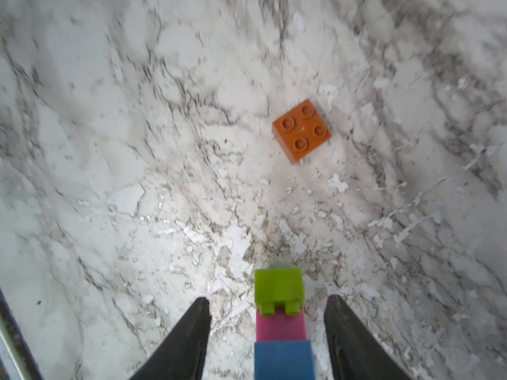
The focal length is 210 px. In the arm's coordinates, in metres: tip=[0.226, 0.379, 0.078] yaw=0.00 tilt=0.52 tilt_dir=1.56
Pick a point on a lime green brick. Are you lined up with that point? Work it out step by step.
Lime green brick: pixel (278, 284)
Going straight down, the gripper lands at: (262, 276)
Error right in the image ≈ 0.010 m
Error up in the image ≈ -0.004 m
Image right, in the arm's axes = (cos(yaw), sin(yaw)) = (cos(0.00), sin(0.00)) = (1.000, 0.000)
Image up, in the arm's axes = (-sin(yaw), cos(yaw)) = (0.000, 1.000)
Move = error right × image right + error up × image up = 0.010 × (1.000, 0.000) + (-0.004) × (0.000, 1.000) = (0.010, -0.004) m
Goal = tip + move = (0.226, 0.379) + (0.010, -0.004) = (0.236, 0.375) m
Distance to move = √(0.010² + (-0.004)²) = 0.011 m
Lined up (within 0.02 m)? 0.011 < 0.02, so yes
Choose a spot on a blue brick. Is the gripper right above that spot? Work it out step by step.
Blue brick: pixel (283, 359)
Going straight down, the gripper lands at: (262, 276)
Error right in the image ≈ 0.011 m
Error up in the image ≈ -0.034 m
Image right, in the arm's axes = (cos(yaw), sin(yaw)) = (cos(0.00), sin(0.00)) = (1.000, 0.000)
Image up, in the arm's axes = (-sin(yaw), cos(yaw)) = (0.000, 1.000)
Move = error right × image right + error up × image up = 0.011 × (1.000, 0.000) + (-0.034) × (0.000, 1.000) = (0.011, -0.034) m
Goal = tip + move = (0.226, 0.379) + (0.011, -0.034) = (0.237, 0.345) m
Distance to move = √(0.011² + (-0.034)²) = 0.036 m
Lined up (within 0.02 m)? 0.036 ≥ 0.02, so no
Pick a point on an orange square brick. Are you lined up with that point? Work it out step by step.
Orange square brick: pixel (299, 129)
Going straight down, the gripper lands at: (262, 276)
Error right in the image ≈ 0.026 m
Error up in the image ≈ 0.093 m
Image right, in the arm's axes = (cos(yaw), sin(yaw)) = (cos(0.00), sin(0.00)) = (1.000, 0.000)
Image up, in the arm's axes = (-sin(yaw), cos(yaw)) = (0.000, 1.000)
Move = error right × image right + error up × image up = 0.026 × (1.000, 0.000) + 0.093 × (0.000, 1.000) = (0.026, 0.093) m
Goal = tip + move = (0.226, 0.379) + (0.026, 0.093) = (0.252, 0.472) m
Distance to move = √(0.026² + 0.093²) = 0.097 m
Lined up (within 0.02 m)? 0.097 ≥ 0.02, so no
